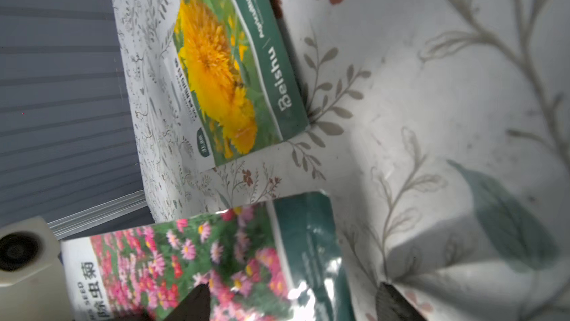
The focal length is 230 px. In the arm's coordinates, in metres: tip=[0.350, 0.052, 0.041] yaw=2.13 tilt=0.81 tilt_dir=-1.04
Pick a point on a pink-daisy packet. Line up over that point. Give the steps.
Pink-daisy packet: pixel (246, 270)
Spot straight below the gripper: (346, 252)
Offset right in the image ≈ -0.032 m
Offset up in the image ≈ -0.008 m
Image right, in the arm's axes = (cos(yaw), sin(yaw)) = (cos(2.13), sin(2.13)) = (-0.531, 0.848)
Image up, in the arm's axes = (-sin(yaw), cos(yaw)) = (-0.848, -0.531)
Move = offset right × image right + offset up × image up = -0.032 × (-0.531, 0.848) + (-0.008) × (-0.848, -0.531) = (0.024, -0.023) m
Target = tip + move = (0.350, 0.052) + (0.024, -0.023) = (0.374, 0.029) m
Length of the move = √(0.024² + (-0.023)²) = 0.033 m
Lined up already (within 0.02 m)? 0.033 ≥ 0.02, so no
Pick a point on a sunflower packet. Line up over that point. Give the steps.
Sunflower packet: pixel (225, 75)
Spot straight below the gripper: (346, 252)
Offset right in the image ≈ -0.103 m
Offset up in the image ≈ 0.074 m
Image right, in the arm's axes = (cos(yaw), sin(yaw)) = (cos(2.13), sin(2.13)) = (-0.531, 0.848)
Image up, in the arm's axes = (-sin(yaw), cos(yaw)) = (-0.848, -0.531)
Move = offset right × image right + offset up × image up = -0.103 × (-0.531, 0.848) + 0.074 × (-0.848, -0.531) = (-0.008, -0.127) m
Target = tip + move = (0.350, 0.052) + (-0.008, -0.127) = (0.342, -0.075) m
Length of the move = √((-0.008)² + (-0.127)²) = 0.127 m
Lined up already (within 0.02 m)? 0.127 ≥ 0.02, so no
